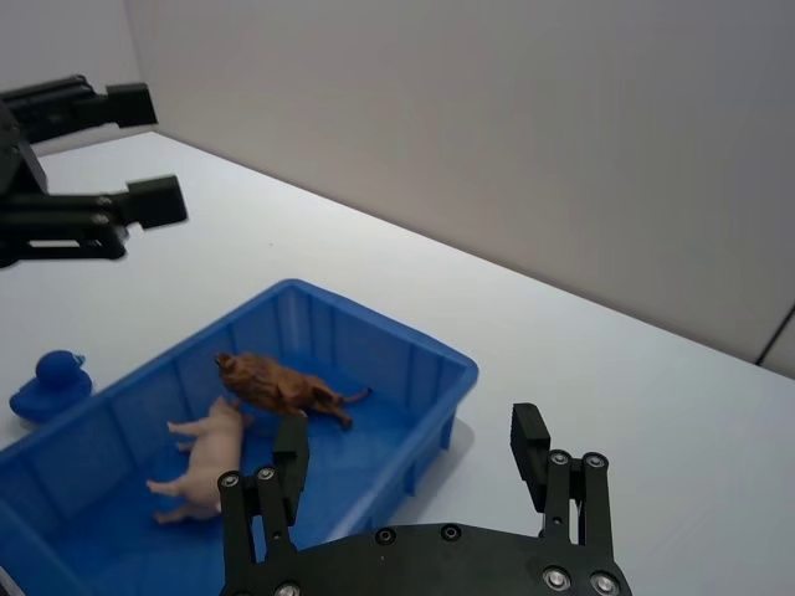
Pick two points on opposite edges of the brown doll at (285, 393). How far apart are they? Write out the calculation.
True span ≈ 3.2 cm
Opposite edges: (279, 413), (294, 370)
Apparent span = √((294 − 279)² + (413 − 370)²) = 46 px
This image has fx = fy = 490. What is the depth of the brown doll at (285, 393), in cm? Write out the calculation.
Distance = focal length × true span / apparent span = 490 × 3.2 / 46 = 34.1 cm
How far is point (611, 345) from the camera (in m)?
0.469
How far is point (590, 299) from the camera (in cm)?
53.7
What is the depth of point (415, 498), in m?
0.325
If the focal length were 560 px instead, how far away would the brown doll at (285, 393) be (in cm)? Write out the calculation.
Distance = focal length × true span / apparent span = 560 × 3.2 / 46 = 39.0 cm
